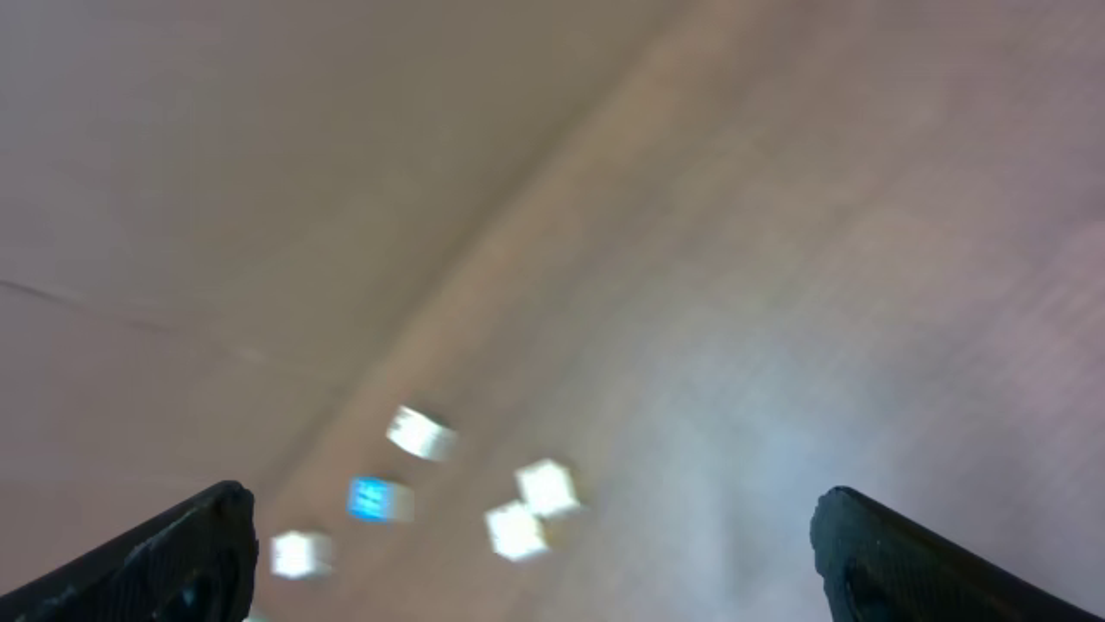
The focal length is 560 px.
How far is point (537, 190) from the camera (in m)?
0.53
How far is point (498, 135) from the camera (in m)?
0.49
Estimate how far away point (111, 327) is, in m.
0.38
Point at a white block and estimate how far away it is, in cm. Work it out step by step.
Location: (515, 527)
Endpoints: (506, 505), (526, 559)
Size in the image = sqrt((526 - 506)**2 + (559 - 505)**2) = 58 px
Actual size ~ 3.9 cm
Distance = focal length * actual size / size in the image = 560 * 3.9 / 58 = 37.7 cm
